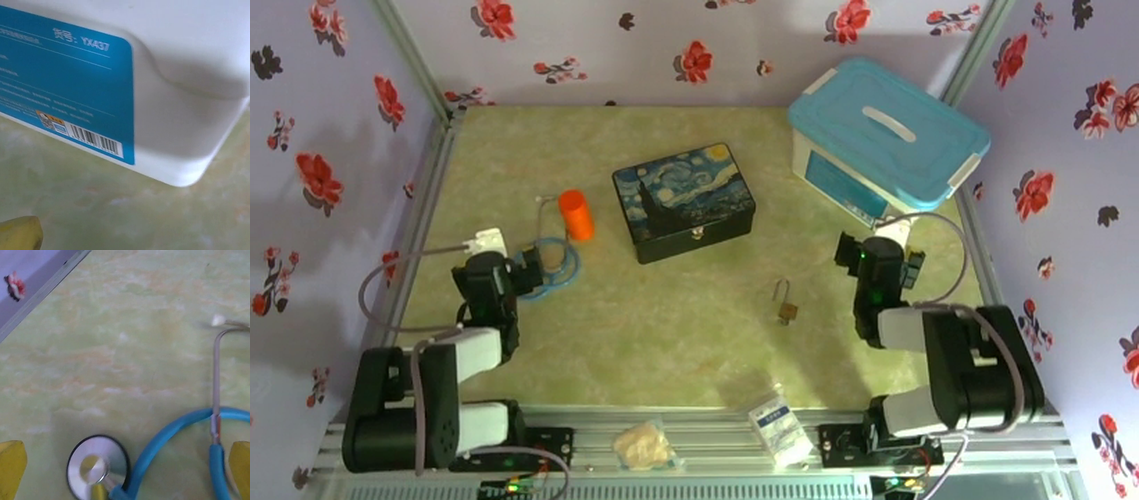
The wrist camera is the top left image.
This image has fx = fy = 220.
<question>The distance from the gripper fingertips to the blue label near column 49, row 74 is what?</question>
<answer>Straight-line range from the fingertips to the blue label near column 49, row 74: 9.9 cm.</answer>
